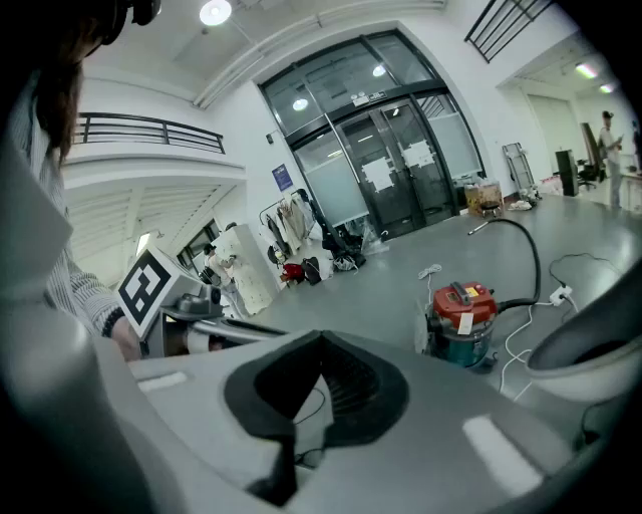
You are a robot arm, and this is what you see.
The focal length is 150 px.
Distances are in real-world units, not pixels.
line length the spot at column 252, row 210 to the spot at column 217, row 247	1.2 metres
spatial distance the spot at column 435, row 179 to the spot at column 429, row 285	2.3 metres
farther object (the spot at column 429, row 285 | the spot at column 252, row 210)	the spot at column 252, row 210
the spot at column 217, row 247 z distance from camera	3.0 metres
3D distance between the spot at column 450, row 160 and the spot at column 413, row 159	0.8 metres
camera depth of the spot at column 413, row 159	2.3 metres
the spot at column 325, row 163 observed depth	2.7 metres
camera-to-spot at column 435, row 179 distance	2.3 metres
